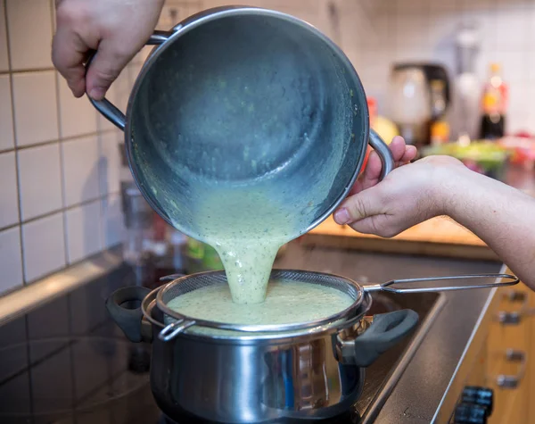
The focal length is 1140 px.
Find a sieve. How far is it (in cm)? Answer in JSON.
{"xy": [305, 278], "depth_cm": 129.2}
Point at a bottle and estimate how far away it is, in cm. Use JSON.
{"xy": [494, 105], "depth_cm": 265.8}
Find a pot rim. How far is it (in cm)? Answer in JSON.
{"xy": [259, 335], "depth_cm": 108.0}
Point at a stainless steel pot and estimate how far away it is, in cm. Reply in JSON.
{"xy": [245, 116], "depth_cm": 125.5}
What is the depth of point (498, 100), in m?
2.660
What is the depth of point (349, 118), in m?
1.232
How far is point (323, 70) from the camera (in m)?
1.221
